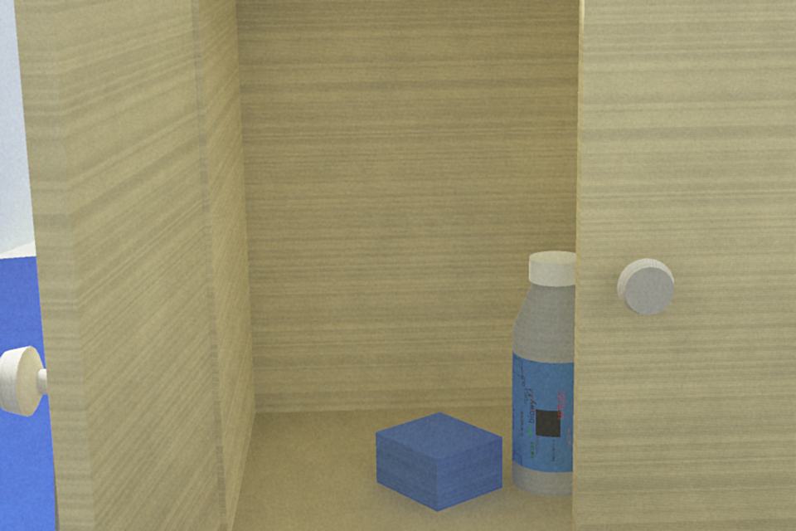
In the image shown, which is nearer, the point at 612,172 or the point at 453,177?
the point at 612,172

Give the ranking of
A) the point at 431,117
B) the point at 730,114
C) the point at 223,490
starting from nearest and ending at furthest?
1. the point at 730,114
2. the point at 223,490
3. the point at 431,117

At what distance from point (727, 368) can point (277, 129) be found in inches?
13.20

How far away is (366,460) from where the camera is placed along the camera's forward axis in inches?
33.00

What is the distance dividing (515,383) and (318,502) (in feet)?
0.43

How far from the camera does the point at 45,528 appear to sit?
9.475 feet

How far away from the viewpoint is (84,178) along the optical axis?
50.7 centimetres

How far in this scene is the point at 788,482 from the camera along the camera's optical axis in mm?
710

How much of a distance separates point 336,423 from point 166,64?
0.35m

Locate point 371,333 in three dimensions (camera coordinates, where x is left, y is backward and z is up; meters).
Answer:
(0.017, -0.910, -0.046)

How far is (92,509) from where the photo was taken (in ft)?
1.71

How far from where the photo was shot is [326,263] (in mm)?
897

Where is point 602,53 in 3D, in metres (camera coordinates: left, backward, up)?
(-0.098, -0.651, 0.101)

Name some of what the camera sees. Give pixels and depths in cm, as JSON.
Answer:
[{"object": "block", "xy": [439, 460], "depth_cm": 75.7}]

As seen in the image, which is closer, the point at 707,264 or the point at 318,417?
the point at 707,264

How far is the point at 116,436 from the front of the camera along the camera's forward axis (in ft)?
1.79

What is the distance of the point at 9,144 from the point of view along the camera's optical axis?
5.30m

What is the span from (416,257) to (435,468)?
0.602 ft
